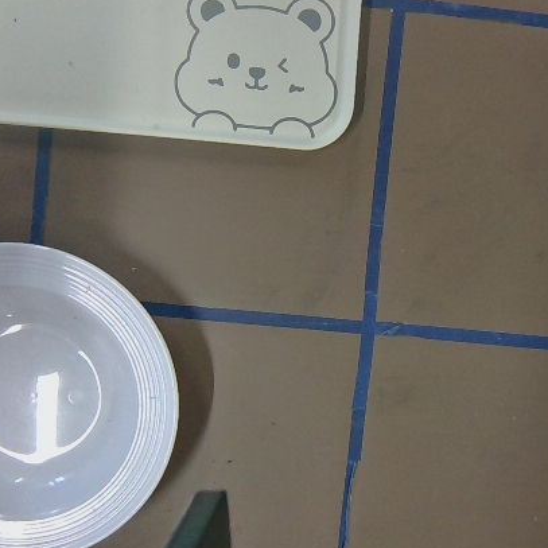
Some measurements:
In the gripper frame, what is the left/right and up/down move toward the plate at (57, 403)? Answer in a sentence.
To line the gripper up with the plate at (57, 403) in its own frame, it should move 24.1 centimetres to the left and 6.8 centimetres down.

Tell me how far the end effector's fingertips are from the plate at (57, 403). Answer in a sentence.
The separation between the fingertips and the plate at (57, 403) measures 38.3 centimetres.

